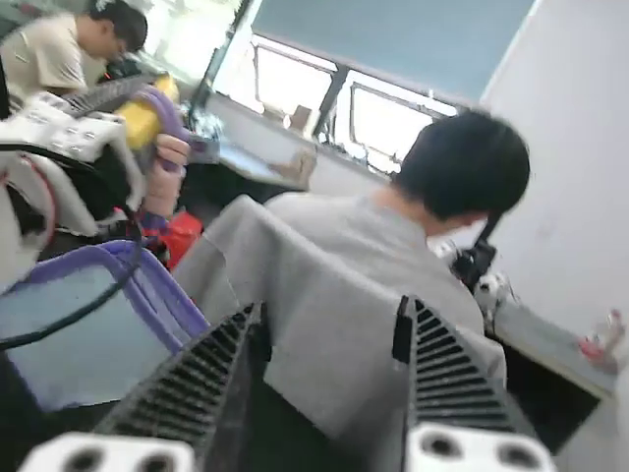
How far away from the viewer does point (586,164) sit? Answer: Point (586,164) sits about 181.0 cm away.
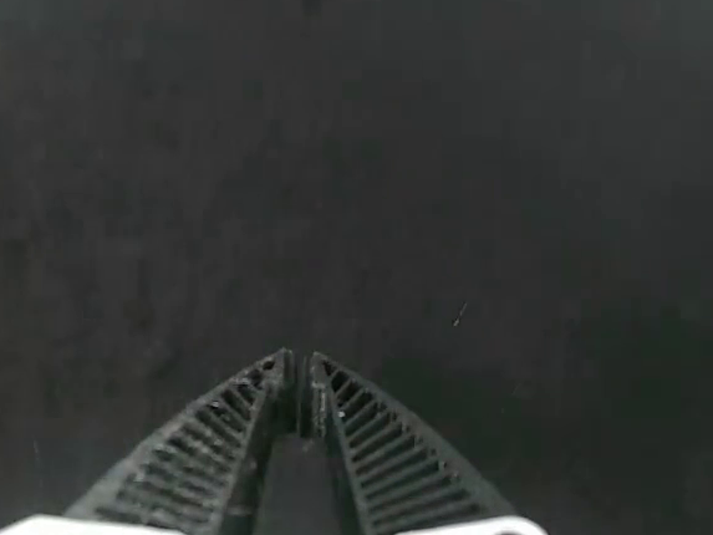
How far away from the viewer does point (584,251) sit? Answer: Point (584,251) sits about 21.7 cm away.
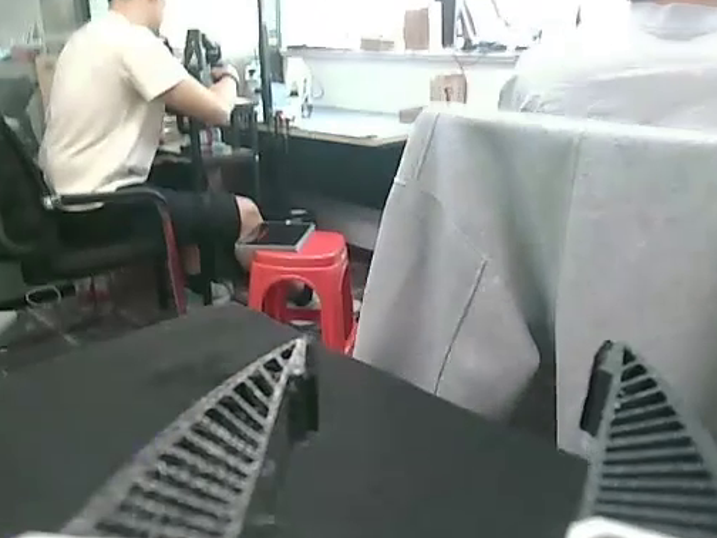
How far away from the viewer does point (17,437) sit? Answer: Point (17,437) sits about 51.0 cm away.
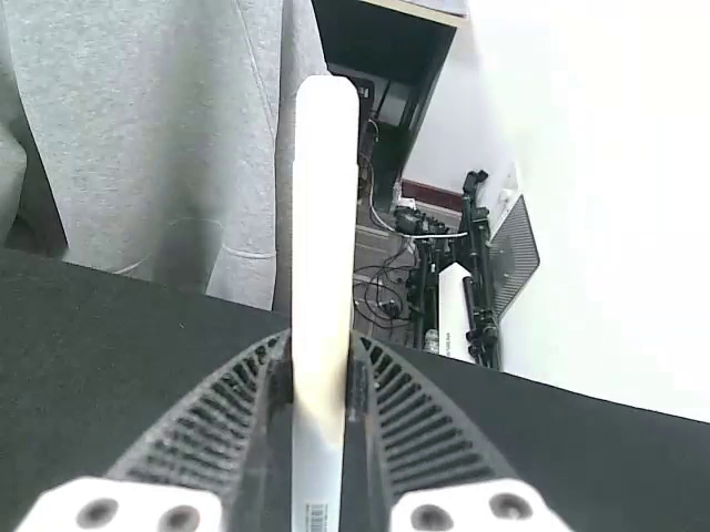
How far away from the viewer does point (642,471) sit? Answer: Point (642,471) sits about 42.2 cm away.
